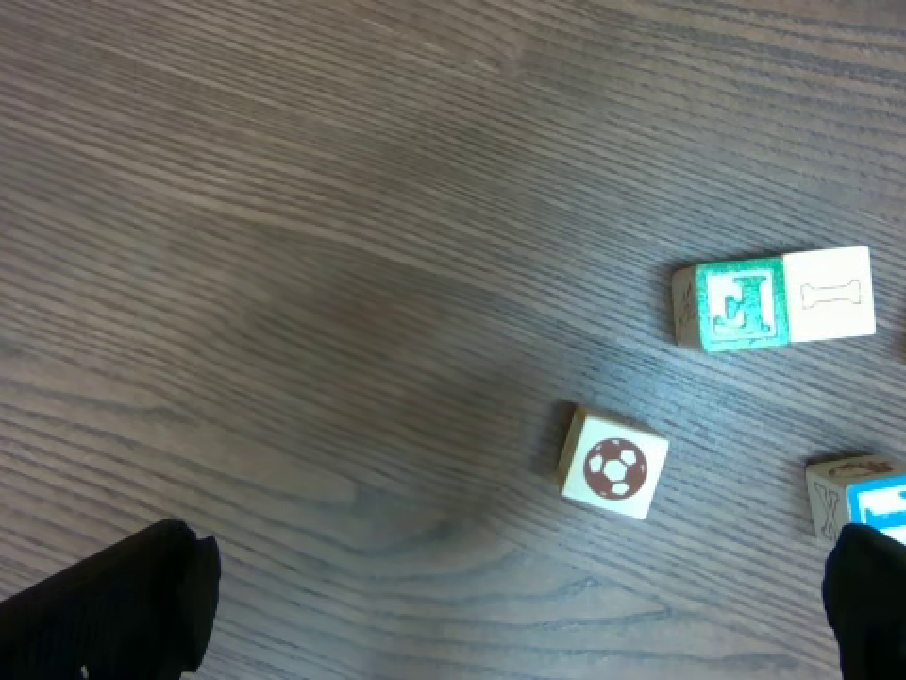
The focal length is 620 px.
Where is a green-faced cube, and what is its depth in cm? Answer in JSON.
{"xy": [729, 293], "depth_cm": 20.9}
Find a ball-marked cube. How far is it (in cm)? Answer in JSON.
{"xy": [612, 461], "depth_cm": 21.1}
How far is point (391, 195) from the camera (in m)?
0.241
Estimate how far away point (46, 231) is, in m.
0.242
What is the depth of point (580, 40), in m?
0.239
